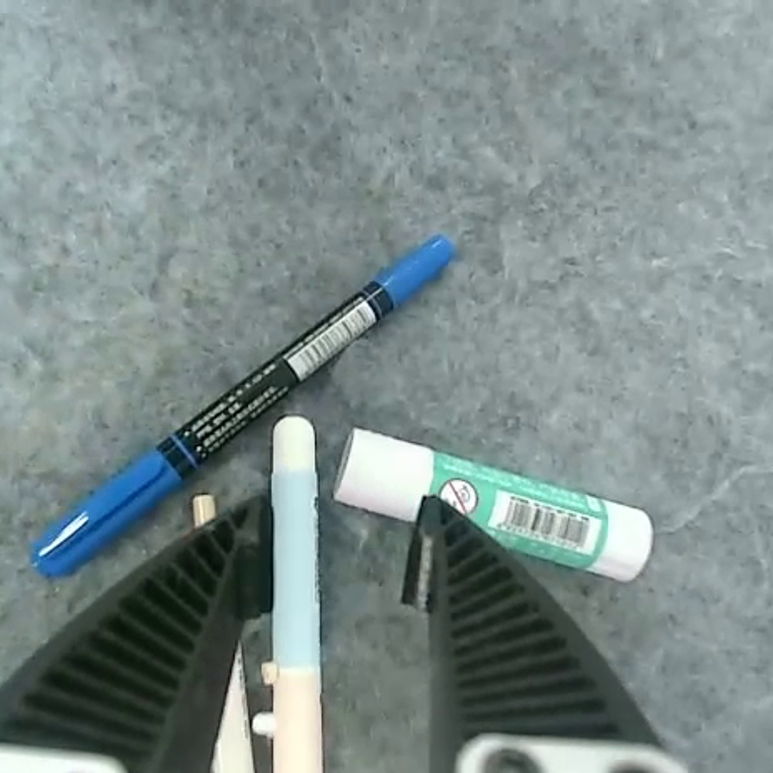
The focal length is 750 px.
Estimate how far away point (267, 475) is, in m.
0.202
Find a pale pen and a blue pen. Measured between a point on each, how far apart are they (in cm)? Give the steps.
Pale pen: at (294, 502), depth ≈ 19.2 cm
Blue pen: at (257, 392), depth ≈ 19.8 cm
Gap across the image ≈ 3.0 cm
Depth gap = 19.8 - 19.2 = 0.6 cm
Distance = sqrt(gap across the image^2 + depth gap^2) = sqrt(3.0^2 + 0.6^2) = 3.1 cm
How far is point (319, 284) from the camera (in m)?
0.215
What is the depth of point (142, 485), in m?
0.188
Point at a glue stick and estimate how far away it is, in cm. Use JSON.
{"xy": [498, 508], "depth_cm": 18.9}
